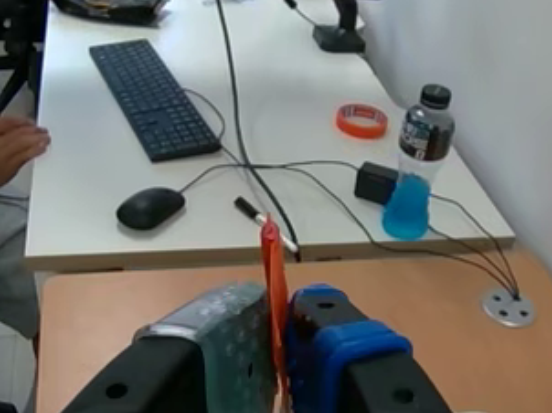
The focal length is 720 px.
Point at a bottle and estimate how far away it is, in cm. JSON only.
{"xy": [426, 134], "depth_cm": 92.2}
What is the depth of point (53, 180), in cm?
100.7
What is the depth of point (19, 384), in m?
1.592
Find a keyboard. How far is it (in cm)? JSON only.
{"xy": [170, 130], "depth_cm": 112.2}
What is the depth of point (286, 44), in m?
1.471
